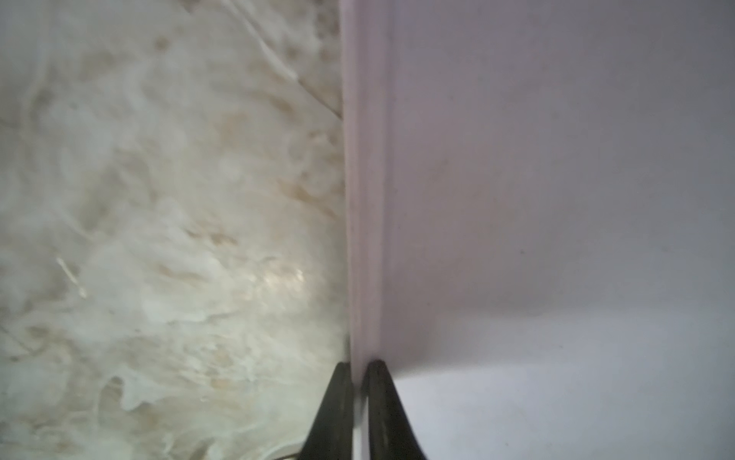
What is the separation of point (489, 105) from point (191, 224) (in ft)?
0.29

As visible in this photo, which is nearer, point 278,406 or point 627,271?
point 627,271

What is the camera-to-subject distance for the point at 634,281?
0.08 meters

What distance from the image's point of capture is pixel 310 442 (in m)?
0.06

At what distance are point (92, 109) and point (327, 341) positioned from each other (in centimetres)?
9.1

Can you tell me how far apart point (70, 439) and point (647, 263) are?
9.78 inches

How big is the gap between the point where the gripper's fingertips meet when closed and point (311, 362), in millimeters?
20

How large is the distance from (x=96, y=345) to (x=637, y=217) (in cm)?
18.9

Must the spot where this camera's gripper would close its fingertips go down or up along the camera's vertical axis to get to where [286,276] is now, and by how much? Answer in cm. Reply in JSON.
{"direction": "up", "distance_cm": 3.6}

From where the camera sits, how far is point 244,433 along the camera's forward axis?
0.12 m

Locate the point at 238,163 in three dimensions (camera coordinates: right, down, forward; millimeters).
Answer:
(-34, -17, 70)

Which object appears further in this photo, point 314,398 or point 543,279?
point 314,398

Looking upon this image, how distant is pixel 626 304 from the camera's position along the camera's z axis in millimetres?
82

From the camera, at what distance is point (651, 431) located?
106mm

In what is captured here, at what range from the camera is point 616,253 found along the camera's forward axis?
0.08 meters

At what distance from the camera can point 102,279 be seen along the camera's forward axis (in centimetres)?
8.8

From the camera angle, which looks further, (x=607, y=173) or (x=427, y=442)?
(x=427, y=442)

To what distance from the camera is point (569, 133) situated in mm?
66

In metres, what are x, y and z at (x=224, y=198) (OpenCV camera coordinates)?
(-0.040, -0.008, 0.074)

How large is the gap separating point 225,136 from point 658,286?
13.4 centimetres

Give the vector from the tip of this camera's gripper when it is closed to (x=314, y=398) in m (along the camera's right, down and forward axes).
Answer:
(-0.020, 0.013, 0.008)

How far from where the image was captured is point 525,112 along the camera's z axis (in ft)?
0.21

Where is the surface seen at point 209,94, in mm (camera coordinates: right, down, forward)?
(-38, -31, 64)

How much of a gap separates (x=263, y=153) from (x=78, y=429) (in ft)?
0.53

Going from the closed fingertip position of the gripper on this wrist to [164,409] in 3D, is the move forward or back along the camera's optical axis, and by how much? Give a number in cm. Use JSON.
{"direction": "forward", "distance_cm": 1.8}
